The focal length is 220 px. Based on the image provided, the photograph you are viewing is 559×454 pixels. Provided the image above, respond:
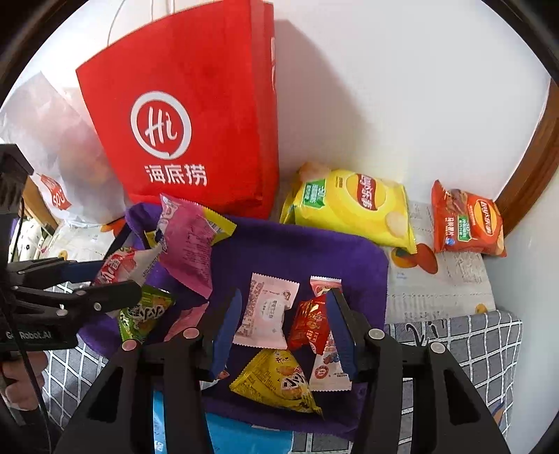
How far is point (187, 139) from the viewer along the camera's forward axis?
0.615 ft

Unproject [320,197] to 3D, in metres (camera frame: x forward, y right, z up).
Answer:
(0.261, 0.045, 0.050)

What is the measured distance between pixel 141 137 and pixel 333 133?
249mm

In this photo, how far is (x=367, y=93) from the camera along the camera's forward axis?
21.4cm

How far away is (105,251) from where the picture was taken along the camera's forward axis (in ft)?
0.856

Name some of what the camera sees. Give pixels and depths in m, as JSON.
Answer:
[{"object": "purple cloth", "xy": [297, 251], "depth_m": 0.253}, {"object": "pale pink snack packet", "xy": [267, 312], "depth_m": 0.199}]

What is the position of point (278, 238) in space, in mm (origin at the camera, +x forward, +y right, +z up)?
(254, -6, -1)

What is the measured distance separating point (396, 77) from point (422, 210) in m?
0.229

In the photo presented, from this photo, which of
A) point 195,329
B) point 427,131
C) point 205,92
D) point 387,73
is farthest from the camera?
point 427,131

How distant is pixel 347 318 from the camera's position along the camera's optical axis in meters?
0.086

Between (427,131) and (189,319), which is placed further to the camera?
(427,131)

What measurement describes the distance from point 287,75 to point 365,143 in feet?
0.475

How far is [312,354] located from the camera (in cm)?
18.8

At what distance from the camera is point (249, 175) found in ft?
0.699

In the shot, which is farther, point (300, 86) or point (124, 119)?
point (300, 86)

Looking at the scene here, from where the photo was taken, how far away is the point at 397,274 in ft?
0.814

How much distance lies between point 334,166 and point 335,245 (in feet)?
0.453

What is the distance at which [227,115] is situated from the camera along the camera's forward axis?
6.38 inches
